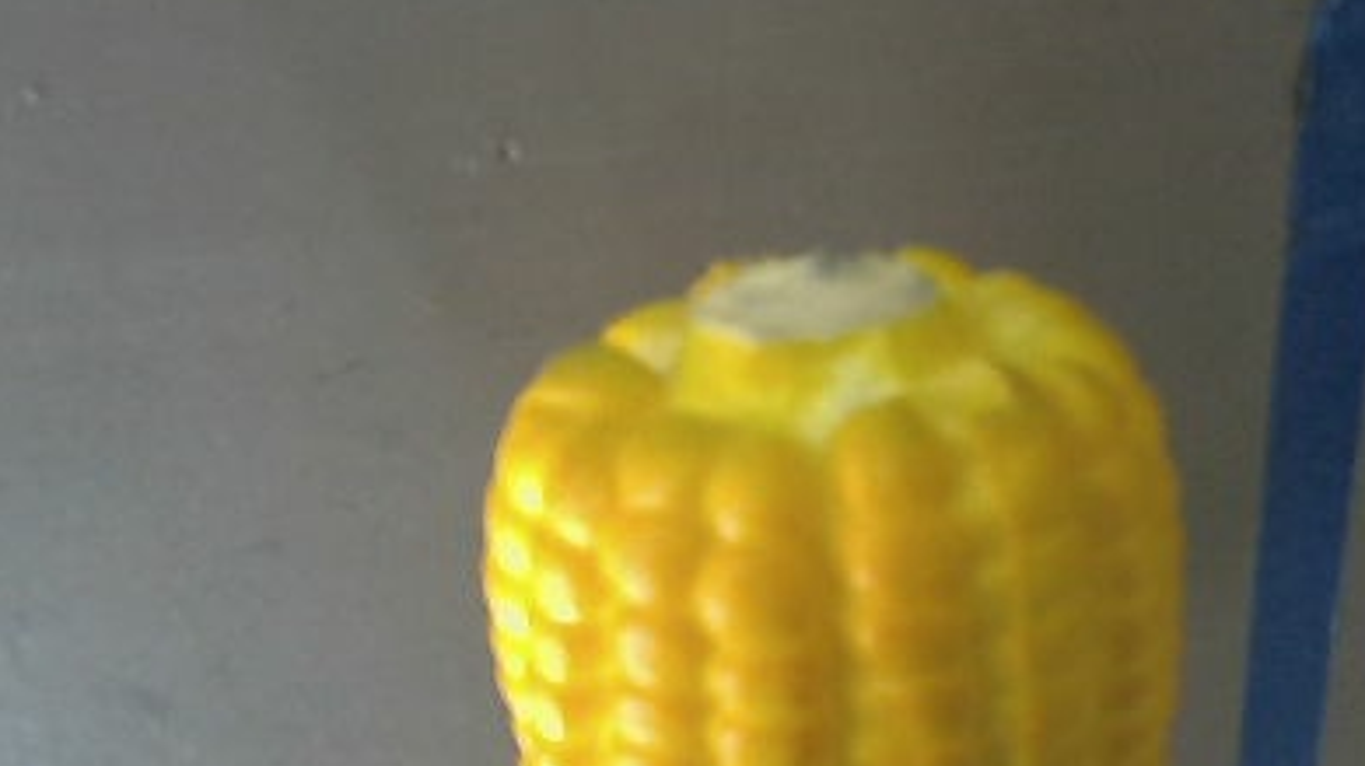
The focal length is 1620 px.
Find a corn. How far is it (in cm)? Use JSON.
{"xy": [831, 526], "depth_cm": 10.0}
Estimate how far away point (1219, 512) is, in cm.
17.4
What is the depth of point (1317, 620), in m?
0.183
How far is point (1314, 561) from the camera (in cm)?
17.9
